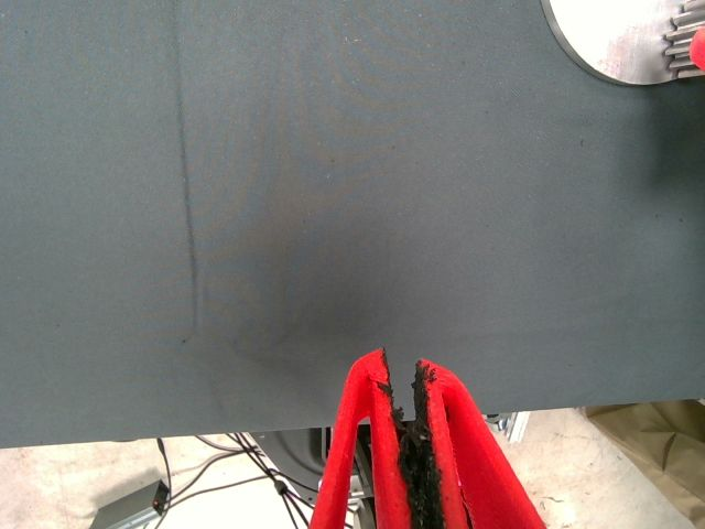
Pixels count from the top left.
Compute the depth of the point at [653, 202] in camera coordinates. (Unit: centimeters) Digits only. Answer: 27.3
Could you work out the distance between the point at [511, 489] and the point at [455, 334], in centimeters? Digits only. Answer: 20.6
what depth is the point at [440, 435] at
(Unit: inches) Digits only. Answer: 2.9
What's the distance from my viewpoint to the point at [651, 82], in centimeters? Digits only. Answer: 24.7
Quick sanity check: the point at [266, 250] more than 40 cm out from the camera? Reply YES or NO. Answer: NO
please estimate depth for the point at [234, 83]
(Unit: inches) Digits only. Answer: 8.2
